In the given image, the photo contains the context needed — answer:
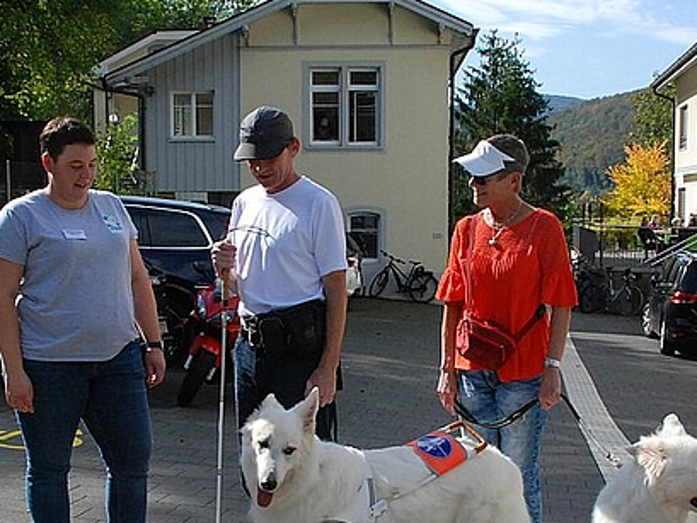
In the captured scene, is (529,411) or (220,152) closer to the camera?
(529,411)

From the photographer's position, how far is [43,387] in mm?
4551

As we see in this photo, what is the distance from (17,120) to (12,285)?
129 feet

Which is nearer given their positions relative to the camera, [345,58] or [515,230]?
[515,230]

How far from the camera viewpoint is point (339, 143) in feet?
86.7

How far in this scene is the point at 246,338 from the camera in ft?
15.6

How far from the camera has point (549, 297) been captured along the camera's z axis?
4.62 meters

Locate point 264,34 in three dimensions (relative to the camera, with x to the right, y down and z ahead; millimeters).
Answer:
(-2174, -5965, 26837)

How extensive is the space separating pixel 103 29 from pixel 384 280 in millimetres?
15785

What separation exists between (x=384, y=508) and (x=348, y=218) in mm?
22187

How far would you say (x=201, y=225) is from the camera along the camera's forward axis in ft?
39.5

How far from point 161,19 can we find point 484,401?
220 ft

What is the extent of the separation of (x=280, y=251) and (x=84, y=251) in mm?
866

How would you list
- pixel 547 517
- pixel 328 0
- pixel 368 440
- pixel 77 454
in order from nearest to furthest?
1. pixel 547 517
2. pixel 77 454
3. pixel 368 440
4. pixel 328 0

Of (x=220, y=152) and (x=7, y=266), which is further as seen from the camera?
(x=220, y=152)

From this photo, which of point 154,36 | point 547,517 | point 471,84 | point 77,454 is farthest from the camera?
point 471,84

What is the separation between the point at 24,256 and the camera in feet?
14.7

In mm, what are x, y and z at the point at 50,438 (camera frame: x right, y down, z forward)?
(-1340, 801, 4571)

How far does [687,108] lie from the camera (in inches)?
1406

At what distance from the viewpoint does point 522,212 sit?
475cm

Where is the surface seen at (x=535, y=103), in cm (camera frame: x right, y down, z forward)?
(1107, -933, 5877)

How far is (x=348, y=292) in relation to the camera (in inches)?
190

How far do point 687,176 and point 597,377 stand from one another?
21578mm
